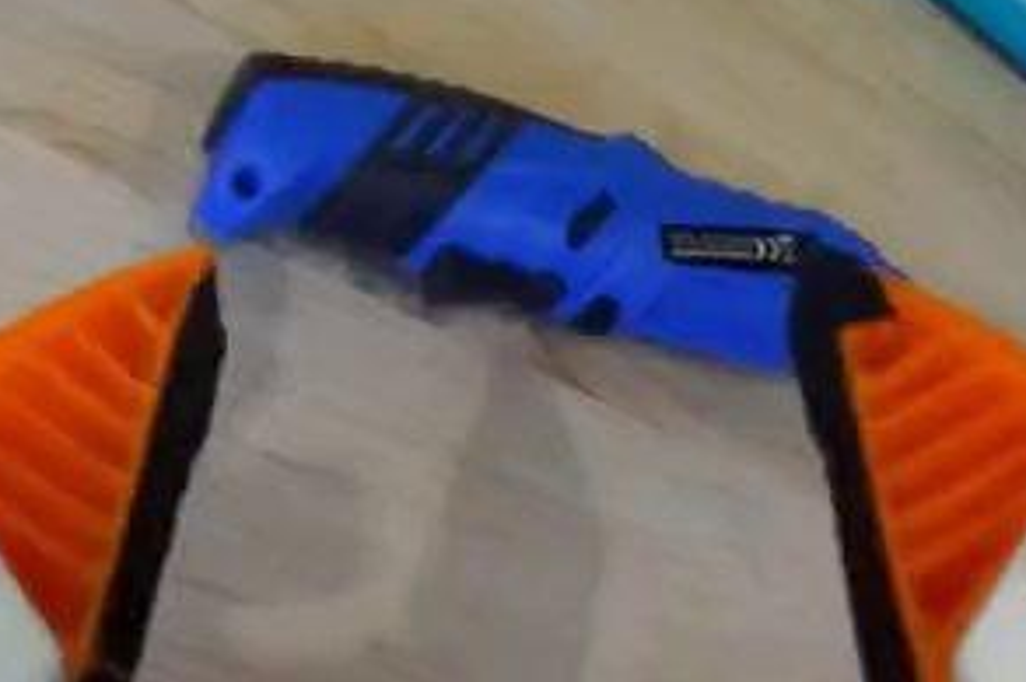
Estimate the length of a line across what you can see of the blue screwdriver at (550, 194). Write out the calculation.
Real span ≈ 4.6 cm
Edge pixels: (517, 312), (570, 127)
Apparent span = √((570 - 517)² + (312 - 127)²) = 192 px
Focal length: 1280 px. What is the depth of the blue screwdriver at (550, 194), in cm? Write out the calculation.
Distance from the camera = focal length × real span / apparent span = 1280 × 4.6 / 192 = 30.7 cm
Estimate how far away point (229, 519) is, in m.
0.28
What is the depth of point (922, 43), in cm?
43.7
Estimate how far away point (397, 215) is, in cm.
28.4
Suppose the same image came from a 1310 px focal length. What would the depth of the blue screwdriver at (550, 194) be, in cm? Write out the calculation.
Distance from the camera = focal length × real span / apparent span = 1310 × 4.6 / 192 = 31.4 cm
